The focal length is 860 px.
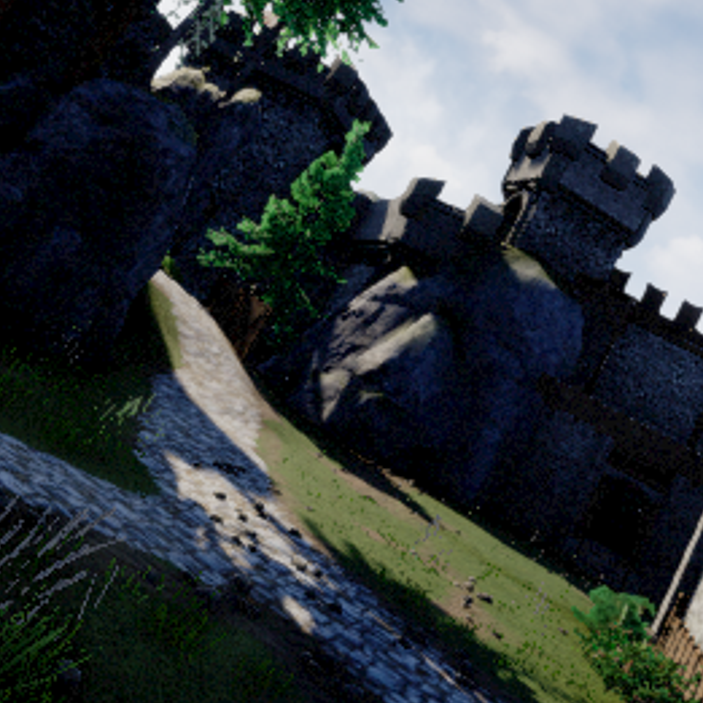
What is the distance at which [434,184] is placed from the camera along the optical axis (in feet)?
130

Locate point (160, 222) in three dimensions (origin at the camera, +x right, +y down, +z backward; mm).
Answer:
(-4444, -3218, -21131)

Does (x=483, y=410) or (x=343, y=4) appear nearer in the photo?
(x=343, y=4)

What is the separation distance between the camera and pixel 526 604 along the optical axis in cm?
2183

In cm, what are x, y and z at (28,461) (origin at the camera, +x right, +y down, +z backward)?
(-375, 119, -1130)

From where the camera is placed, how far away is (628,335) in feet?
134

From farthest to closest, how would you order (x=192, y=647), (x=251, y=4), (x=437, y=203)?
(x=437, y=203) → (x=251, y=4) → (x=192, y=647)

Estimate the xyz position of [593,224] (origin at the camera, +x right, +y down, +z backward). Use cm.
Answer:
(1167, -611, -3974)

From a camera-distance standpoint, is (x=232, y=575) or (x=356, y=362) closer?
(x=232, y=575)

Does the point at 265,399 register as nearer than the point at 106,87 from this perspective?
No

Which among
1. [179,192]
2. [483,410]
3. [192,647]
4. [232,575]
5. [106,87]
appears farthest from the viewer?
[483,410]

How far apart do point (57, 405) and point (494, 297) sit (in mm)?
22917

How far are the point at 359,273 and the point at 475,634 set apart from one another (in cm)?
3084

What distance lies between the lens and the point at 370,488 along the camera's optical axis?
86.7ft

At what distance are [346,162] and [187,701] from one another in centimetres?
3100

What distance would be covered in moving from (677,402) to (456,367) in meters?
12.7

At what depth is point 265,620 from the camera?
11.7 metres

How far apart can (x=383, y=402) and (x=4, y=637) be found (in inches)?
1062

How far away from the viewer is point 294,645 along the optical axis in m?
11.5

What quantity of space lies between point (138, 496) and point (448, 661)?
17.4ft

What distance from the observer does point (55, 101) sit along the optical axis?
19.0 metres

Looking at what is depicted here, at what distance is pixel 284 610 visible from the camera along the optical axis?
12.6 m

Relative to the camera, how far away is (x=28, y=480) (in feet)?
33.2
